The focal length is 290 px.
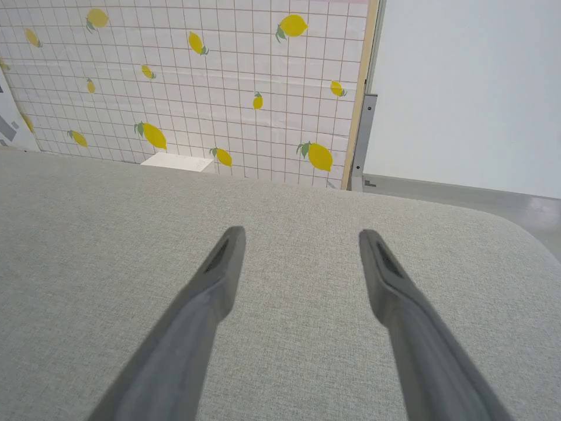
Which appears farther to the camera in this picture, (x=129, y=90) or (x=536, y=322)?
(x=129, y=90)

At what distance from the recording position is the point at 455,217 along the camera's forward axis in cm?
39.6

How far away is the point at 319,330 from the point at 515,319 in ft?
0.625

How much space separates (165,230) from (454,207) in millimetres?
410

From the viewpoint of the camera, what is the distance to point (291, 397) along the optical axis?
0.200 meters

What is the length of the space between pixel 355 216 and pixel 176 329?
12.91 inches

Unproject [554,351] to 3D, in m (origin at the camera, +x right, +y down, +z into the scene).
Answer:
(0.238, 0.123, 0.234)

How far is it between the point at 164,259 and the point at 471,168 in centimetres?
101.8

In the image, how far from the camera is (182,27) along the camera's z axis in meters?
0.773

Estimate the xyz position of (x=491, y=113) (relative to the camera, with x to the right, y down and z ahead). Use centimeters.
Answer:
(64.2, -29.4, 84.1)

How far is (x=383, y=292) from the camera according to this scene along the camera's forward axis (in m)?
0.083

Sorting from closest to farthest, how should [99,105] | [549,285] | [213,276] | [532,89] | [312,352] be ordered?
1. [213,276]
2. [312,352]
3. [549,285]
4. [532,89]
5. [99,105]

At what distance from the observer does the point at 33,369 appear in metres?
0.207

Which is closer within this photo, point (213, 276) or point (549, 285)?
point (213, 276)

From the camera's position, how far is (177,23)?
0.770 m

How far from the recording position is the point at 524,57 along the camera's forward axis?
2.442 feet

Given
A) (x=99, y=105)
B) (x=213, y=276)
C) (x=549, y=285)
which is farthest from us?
(x=99, y=105)

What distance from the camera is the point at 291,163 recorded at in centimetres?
91.4

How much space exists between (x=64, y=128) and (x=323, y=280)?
1206mm

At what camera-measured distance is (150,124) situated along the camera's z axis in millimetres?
967

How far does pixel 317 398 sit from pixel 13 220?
15.56 inches

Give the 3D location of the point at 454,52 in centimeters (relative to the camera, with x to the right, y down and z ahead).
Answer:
(49.2, -44.5, 78.3)

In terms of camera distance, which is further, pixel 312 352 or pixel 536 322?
pixel 536 322
